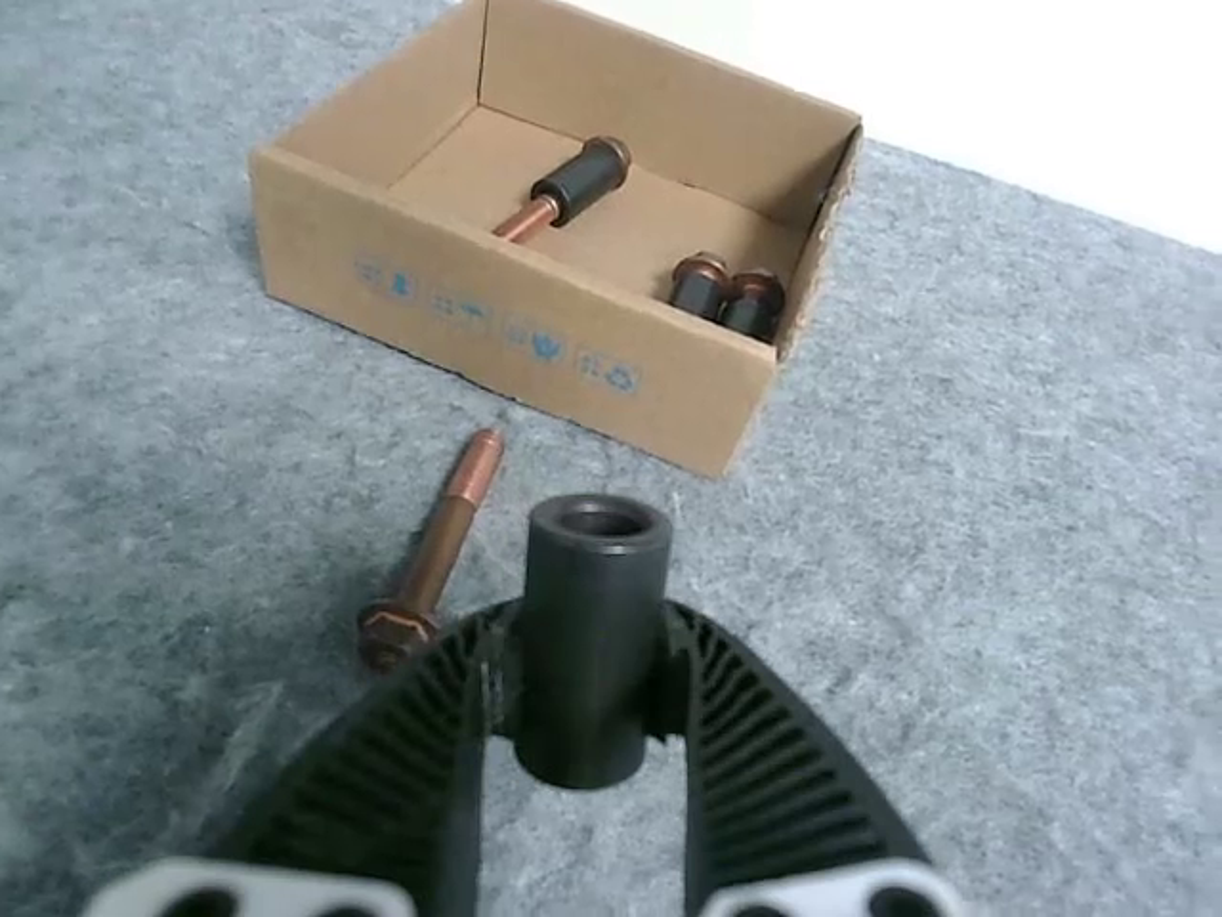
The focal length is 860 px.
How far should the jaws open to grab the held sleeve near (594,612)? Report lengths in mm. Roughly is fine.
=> Something like 20 mm.
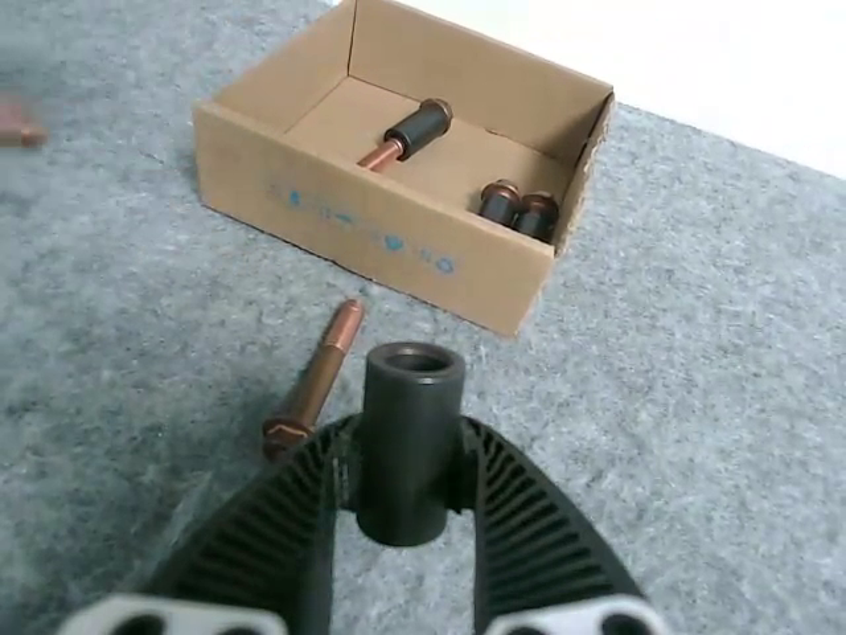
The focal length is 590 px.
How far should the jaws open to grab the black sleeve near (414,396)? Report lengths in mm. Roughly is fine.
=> Something like 20 mm.
